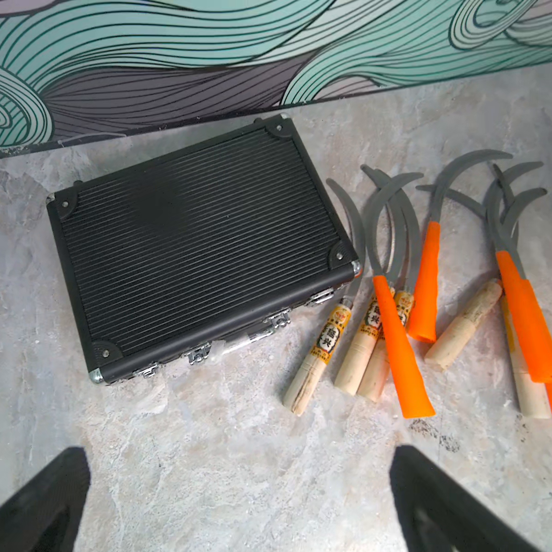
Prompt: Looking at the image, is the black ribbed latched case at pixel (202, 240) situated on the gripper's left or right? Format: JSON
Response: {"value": "left"}

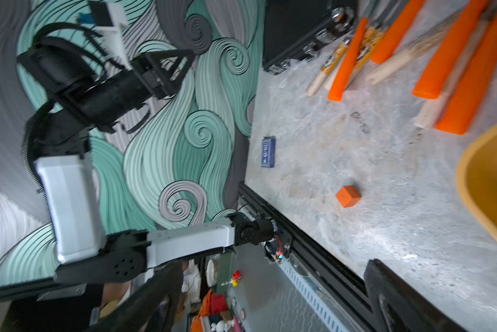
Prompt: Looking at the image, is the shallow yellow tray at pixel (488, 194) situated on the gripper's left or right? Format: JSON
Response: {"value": "right"}

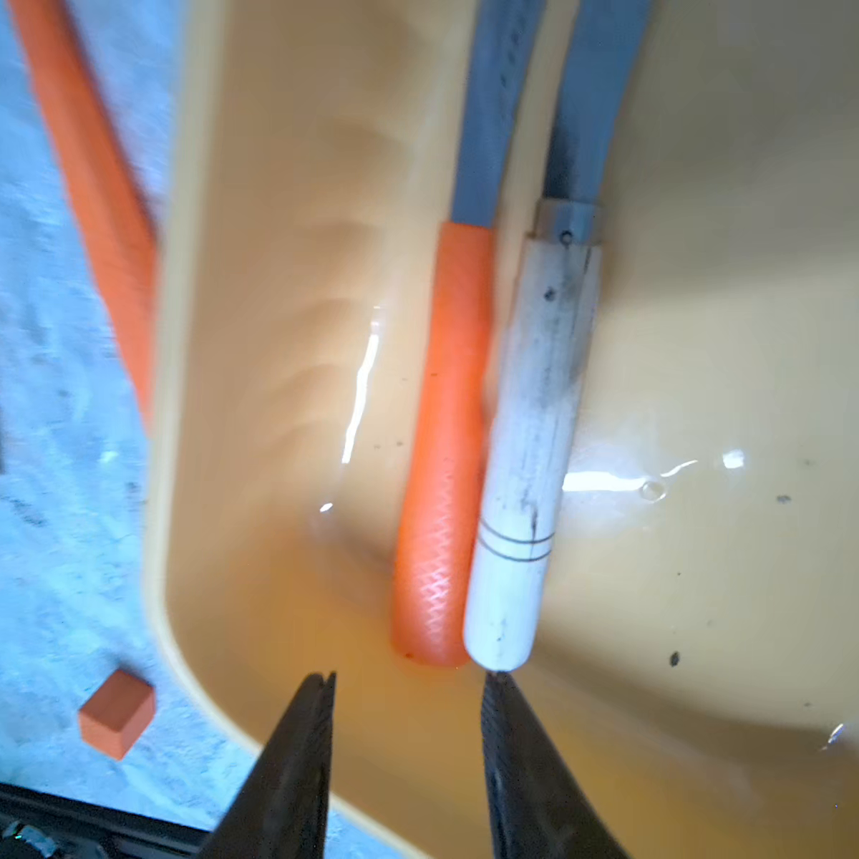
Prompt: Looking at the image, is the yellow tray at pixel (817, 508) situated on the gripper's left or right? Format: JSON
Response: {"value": "right"}

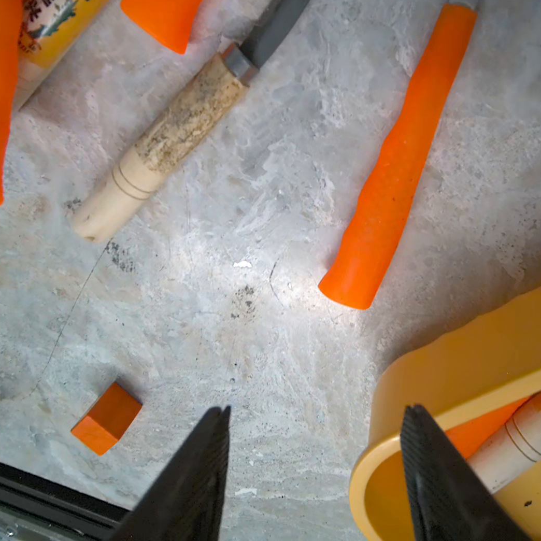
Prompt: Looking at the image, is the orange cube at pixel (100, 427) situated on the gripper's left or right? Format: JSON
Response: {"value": "left"}

